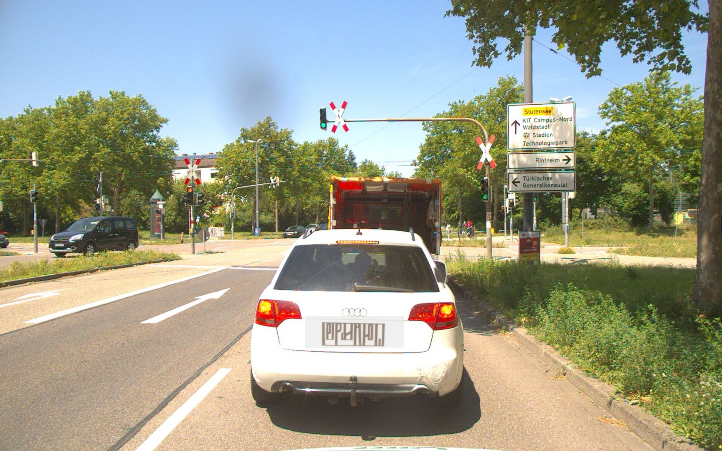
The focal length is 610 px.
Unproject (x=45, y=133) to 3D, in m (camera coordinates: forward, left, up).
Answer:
(73.76, 39.06, 10.29)

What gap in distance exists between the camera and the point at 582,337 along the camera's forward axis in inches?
255

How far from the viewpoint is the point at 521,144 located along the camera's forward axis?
1850 centimetres

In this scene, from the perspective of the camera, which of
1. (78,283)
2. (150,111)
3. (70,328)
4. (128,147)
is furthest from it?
(150,111)

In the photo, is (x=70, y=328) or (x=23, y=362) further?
(x=70, y=328)

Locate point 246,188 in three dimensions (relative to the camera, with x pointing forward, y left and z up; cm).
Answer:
(7403, 1470, 388)

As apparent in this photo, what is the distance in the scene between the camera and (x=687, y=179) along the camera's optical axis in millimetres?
58986

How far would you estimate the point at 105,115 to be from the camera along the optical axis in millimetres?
66577

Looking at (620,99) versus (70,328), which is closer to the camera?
(70,328)

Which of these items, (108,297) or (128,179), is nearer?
(108,297)

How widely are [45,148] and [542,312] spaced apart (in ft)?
232

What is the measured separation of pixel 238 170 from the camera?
239ft

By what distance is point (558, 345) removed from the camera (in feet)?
22.9

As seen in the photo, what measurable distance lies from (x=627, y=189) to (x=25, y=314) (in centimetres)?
5988

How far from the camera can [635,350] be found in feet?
19.8

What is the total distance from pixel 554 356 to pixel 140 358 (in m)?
4.63

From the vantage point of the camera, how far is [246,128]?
259 ft

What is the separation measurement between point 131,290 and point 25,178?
67.4m

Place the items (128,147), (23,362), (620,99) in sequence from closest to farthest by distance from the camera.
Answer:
(23,362) → (620,99) → (128,147)

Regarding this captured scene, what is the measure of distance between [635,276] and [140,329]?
1225 centimetres

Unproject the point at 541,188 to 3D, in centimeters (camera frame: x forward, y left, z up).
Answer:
(1839, -529, 98)

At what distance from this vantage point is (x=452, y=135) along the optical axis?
69191 millimetres

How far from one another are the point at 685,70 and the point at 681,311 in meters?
4.30
